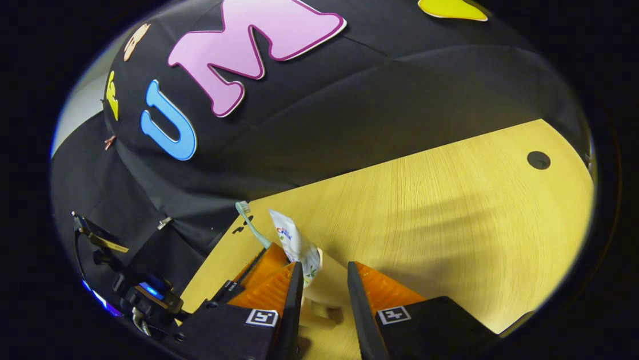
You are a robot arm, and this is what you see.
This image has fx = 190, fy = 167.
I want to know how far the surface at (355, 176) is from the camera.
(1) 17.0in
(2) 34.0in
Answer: (1)
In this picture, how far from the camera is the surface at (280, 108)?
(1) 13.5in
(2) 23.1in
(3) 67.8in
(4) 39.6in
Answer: (1)
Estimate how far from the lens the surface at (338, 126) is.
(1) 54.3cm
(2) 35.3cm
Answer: (2)
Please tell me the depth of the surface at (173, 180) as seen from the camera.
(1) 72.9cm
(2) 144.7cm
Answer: (1)
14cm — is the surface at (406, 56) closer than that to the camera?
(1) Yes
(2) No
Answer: (2)
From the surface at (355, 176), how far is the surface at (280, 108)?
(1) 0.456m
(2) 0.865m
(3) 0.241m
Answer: (3)
